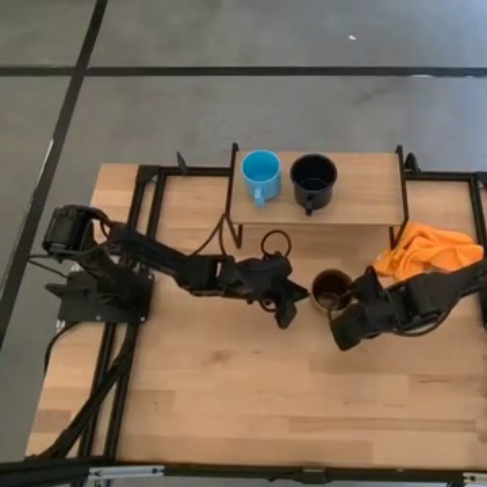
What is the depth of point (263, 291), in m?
0.892
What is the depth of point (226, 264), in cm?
84.2
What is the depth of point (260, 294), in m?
0.891
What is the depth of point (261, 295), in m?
0.894
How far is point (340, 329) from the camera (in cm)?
81.4
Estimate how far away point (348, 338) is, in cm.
81.6
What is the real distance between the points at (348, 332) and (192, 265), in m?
0.319
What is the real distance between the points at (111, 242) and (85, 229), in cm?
5.8
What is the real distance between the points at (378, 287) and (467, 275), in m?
0.198
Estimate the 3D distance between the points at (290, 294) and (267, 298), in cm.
4.9
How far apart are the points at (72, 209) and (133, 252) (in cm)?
12.0
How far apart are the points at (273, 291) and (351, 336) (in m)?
0.191
